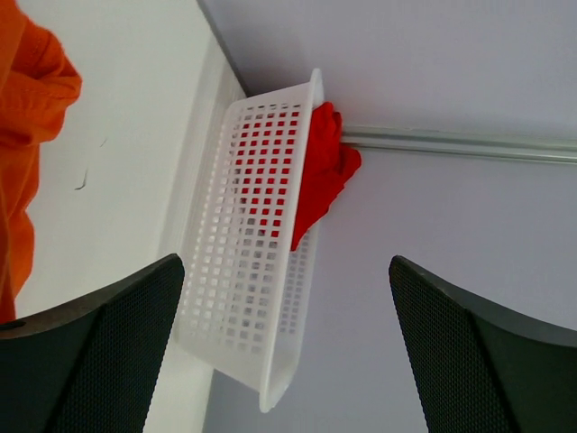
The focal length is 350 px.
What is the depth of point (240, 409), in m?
0.54
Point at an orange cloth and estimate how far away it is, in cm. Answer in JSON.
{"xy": [41, 83], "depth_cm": 15.4}
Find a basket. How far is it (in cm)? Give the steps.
Position in the image: (247, 289)
Opposite edges: (233, 377), (274, 92)
Size in the image = √((274 - 233)² + (377 - 92)²) = 288 px
Real size ≈ 28.3 cm
Depth = focal length · real size / size in the image = 350 · 28.3 / 288 = 34.4 cm
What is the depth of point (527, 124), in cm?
48.7
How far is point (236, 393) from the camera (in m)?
0.54
